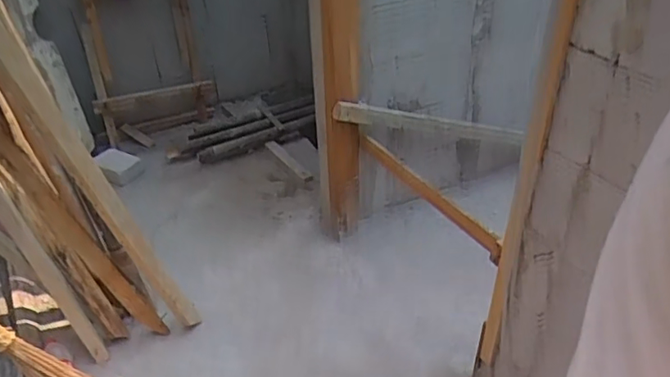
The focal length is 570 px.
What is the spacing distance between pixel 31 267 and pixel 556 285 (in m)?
1.434

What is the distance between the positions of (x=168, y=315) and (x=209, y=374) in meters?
0.274

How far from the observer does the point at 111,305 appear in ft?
5.955

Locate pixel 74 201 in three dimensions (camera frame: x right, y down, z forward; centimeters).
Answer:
(-79.4, 4.2, 172.8)

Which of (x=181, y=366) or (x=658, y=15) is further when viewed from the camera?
(x=181, y=366)

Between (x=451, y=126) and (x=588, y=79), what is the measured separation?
129.4 cm

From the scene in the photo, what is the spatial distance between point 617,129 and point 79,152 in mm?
1215

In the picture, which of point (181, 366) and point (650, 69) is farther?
point (181, 366)

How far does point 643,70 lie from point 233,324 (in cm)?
140.9

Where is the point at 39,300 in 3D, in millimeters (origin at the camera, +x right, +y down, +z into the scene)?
(-1054, 402, 1991)

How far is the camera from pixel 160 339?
6.003 feet

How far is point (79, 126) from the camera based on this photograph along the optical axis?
2.722 metres

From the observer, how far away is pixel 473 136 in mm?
2370

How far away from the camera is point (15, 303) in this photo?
1.967 metres

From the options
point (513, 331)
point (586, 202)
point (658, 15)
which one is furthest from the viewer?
point (513, 331)

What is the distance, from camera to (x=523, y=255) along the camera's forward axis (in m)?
1.249

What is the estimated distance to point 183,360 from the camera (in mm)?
1743

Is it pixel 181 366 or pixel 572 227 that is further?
pixel 181 366

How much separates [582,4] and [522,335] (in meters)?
0.770

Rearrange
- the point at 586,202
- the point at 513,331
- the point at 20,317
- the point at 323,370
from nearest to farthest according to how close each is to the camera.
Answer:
the point at 586,202 → the point at 513,331 → the point at 323,370 → the point at 20,317

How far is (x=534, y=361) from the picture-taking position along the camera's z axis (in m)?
1.368

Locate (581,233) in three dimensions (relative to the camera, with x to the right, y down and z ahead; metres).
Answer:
(0.498, 0.092, 1.144)

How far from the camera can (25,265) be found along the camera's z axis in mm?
1648
